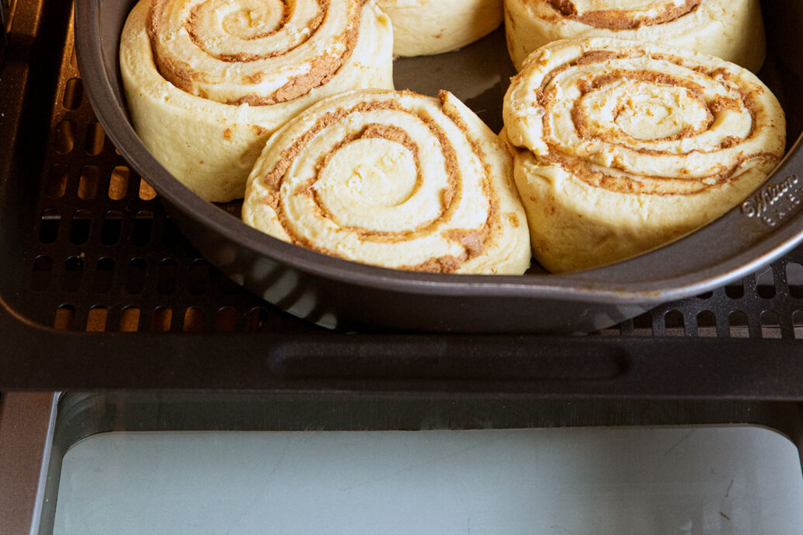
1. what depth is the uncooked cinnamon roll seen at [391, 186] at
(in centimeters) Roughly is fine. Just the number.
56
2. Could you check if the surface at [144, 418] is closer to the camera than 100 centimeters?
yes
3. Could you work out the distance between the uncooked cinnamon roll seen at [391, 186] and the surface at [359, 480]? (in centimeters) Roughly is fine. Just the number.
8
